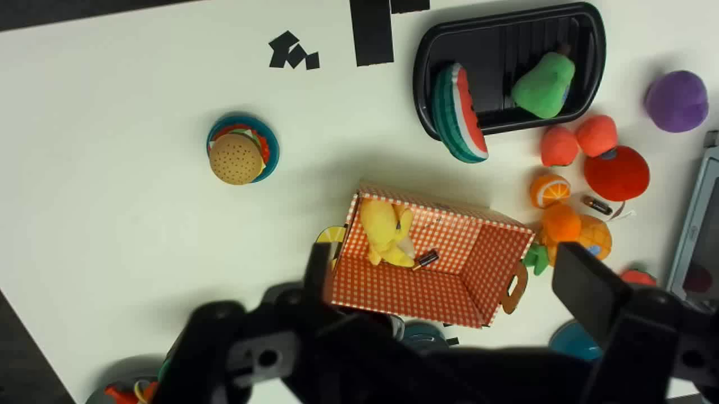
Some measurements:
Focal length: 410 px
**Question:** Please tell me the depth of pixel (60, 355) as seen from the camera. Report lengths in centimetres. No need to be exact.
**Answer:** 72

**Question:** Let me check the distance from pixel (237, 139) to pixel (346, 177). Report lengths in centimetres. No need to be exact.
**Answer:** 17

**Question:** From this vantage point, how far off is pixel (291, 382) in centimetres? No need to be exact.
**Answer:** 11

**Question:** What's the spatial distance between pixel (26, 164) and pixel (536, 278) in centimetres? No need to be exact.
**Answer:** 81

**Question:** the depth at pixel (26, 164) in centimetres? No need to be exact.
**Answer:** 57

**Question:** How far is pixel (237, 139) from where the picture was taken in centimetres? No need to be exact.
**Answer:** 52

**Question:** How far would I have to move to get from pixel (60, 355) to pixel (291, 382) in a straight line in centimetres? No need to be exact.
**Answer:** 82

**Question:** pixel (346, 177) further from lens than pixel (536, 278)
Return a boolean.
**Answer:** false

